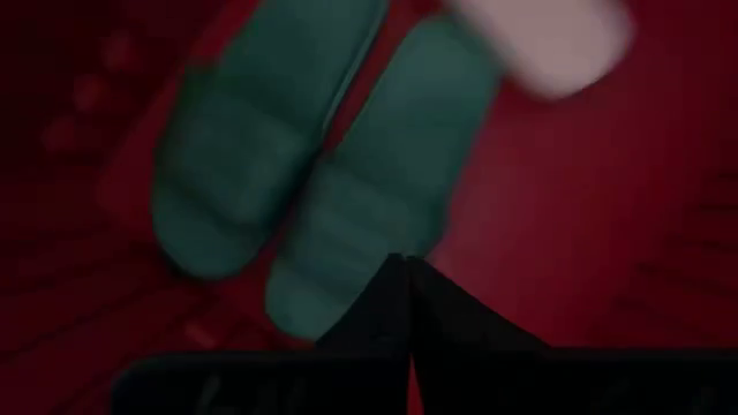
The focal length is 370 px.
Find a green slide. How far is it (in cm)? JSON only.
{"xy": [381, 185], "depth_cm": 25.1}
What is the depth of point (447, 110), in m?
0.259
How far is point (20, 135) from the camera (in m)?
0.215
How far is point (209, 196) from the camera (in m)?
0.231
